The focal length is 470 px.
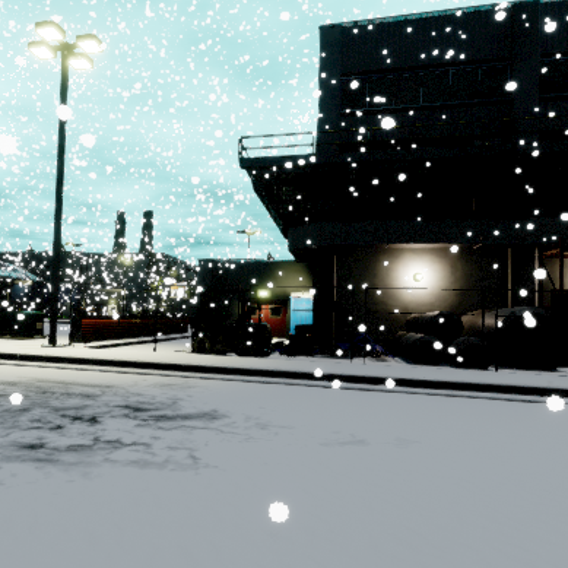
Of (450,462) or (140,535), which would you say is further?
(450,462)

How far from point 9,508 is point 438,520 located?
3.12 m

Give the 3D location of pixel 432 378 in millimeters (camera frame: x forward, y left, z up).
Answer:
(10361, -3034, -2024)

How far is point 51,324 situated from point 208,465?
38.6ft

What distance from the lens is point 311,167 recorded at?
68.5ft

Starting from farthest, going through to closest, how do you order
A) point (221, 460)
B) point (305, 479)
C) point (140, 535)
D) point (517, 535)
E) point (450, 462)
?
point (450, 462) → point (221, 460) → point (305, 479) → point (517, 535) → point (140, 535)

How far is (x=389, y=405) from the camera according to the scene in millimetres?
8475

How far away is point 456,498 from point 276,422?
2807 millimetres

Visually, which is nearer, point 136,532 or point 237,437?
point 136,532

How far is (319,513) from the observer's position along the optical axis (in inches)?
138

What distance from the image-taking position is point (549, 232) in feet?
65.9

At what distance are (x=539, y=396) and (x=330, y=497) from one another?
7.81 metres

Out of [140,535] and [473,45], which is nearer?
[140,535]

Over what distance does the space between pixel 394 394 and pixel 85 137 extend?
777cm

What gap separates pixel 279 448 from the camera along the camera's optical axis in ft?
16.9

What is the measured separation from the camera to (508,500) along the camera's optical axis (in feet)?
13.6

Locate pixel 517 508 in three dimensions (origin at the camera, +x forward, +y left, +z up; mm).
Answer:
(3977, -1809, -1793)

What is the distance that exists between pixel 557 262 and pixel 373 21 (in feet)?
43.5

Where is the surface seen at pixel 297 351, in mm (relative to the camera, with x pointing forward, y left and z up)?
(18166, -396, -2623)

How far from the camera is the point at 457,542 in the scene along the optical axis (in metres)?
3.26

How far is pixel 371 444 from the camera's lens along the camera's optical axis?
5.61 meters

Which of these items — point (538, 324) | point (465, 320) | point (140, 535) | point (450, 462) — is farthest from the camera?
point (465, 320)

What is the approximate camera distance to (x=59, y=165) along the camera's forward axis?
14.4m
